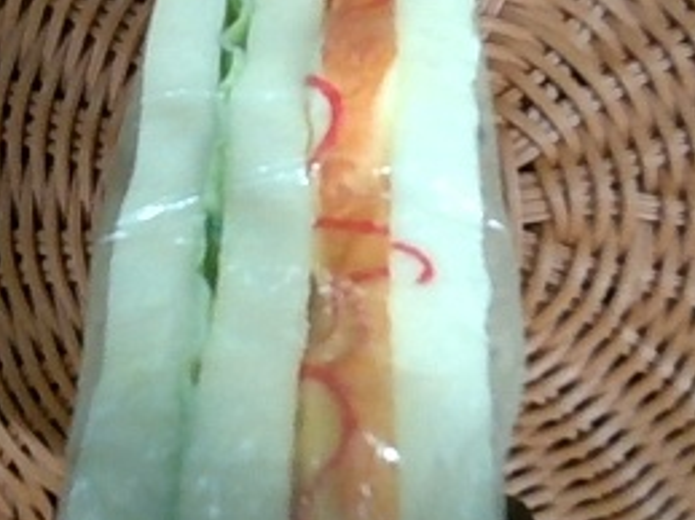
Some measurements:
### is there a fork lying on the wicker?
no, no fork in view

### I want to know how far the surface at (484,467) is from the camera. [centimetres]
12.9 cm.

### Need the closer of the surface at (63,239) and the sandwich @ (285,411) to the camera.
The sandwich @ (285,411).

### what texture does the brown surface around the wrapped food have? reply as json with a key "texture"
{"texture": "woven"}

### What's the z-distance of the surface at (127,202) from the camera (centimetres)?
14.4 cm.

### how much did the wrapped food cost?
i can't tell the price from the photo.

